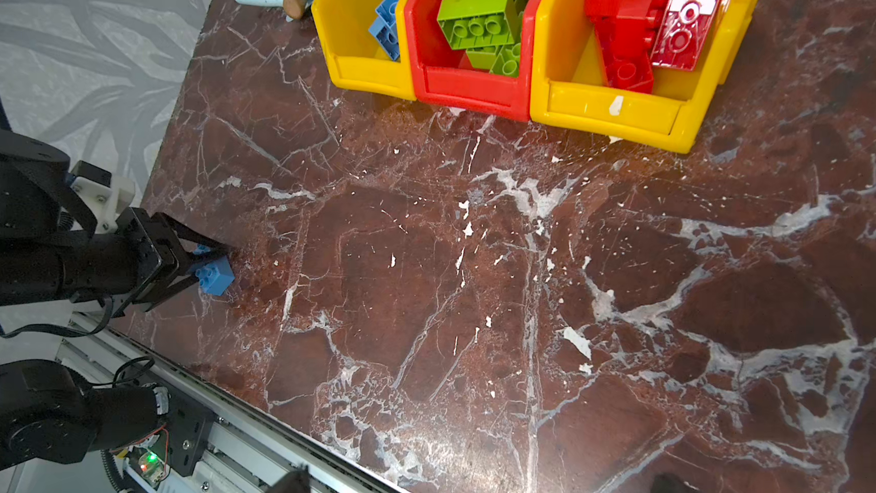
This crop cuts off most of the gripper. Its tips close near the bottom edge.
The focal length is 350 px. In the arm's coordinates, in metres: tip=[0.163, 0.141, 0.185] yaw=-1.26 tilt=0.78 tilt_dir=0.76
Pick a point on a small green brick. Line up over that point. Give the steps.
Small green brick: at (479, 19)
Where the gripper would land: (567, 415)
Gap right in the image ≈ -0.047 m
Gap up in the image ≈ 0.303 m
Image right, in the arm's axes = (cos(yaw), sin(yaw)) = (cos(-1.26), sin(-1.26)) = (0.306, -0.952)
Image up, in the arm's axes = (-sin(yaw), cos(yaw)) = (0.952, 0.306)
Move = gap right · image right + gap up · image up = -0.047 · (0.306, -0.952) + 0.303 · (0.952, 0.306) = (0.274, 0.137) m
Target = tip + move = (0.163, 0.141) + (0.274, 0.137) = (0.437, 0.278) m
Distance to move = √(0.274² + 0.137²) = 0.306 m
Lined up before moving (within 0.02 m)? 0.306 ≥ 0.02, so no
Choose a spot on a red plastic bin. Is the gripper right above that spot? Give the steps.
Red plastic bin: at (448, 85)
Where the gripper would land: (567, 415)
Gap right in the image ≈ -0.082 m
Gap up in the image ≈ 0.263 m
Image right, in the arm's axes = (cos(yaw), sin(yaw)) = (cos(-1.26), sin(-1.26)) = (0.306, -0.952)
Image up, in the arm's axes = (-sin(yaw), cos(yaw)) = (0.952, 0.306)
Move = gap right · image right + gap up · image up = -0.082 · (0.306, -0.952) + 0.263 · (0.952, 0.306) = (0.225, 0.159) m
Target = tip + move = (0.163, 0.141) + (0.225, 0.159) = (0.388, 0.300) m
Distance to move = √(0.225² + 0.159²) = 0.276 m
Lined up (within 0.02 m)? 0.276 ≥ 0.02, so no
